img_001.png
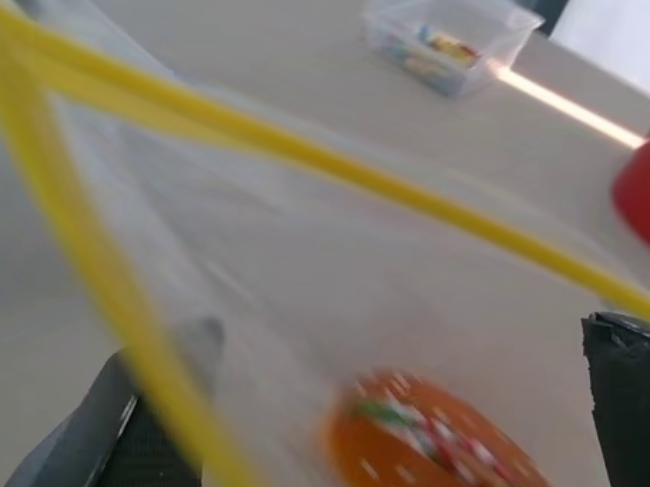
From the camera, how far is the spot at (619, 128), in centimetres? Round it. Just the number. 45
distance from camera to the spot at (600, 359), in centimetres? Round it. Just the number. 9
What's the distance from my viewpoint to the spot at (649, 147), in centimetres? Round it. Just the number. 35
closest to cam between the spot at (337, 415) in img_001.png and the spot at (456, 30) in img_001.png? spot at (337, 415) in img_001.png
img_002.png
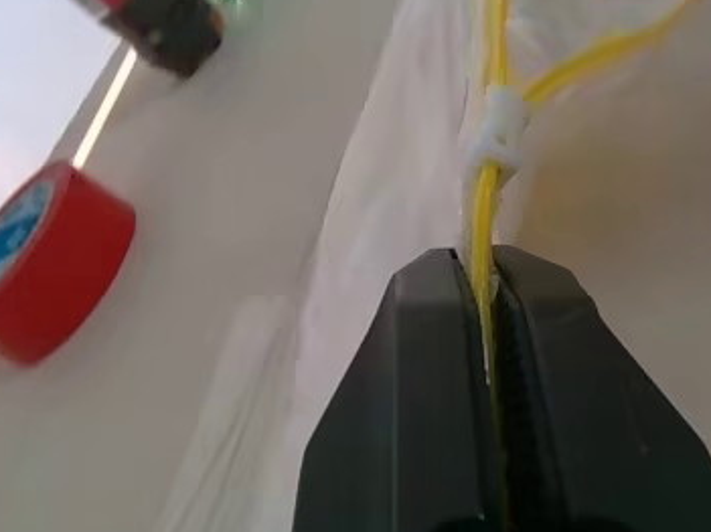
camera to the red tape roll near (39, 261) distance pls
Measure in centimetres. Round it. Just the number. 42
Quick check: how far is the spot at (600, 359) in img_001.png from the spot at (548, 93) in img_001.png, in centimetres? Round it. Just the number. 41
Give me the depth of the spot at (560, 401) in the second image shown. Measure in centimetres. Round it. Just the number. 7
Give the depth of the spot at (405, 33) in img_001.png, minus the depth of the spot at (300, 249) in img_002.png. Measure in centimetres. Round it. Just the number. 11
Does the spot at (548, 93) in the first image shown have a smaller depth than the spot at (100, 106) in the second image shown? yes
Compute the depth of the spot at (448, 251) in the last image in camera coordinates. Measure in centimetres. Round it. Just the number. 9
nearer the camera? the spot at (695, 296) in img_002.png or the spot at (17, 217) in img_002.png spot at (695, 296) in img_002.png
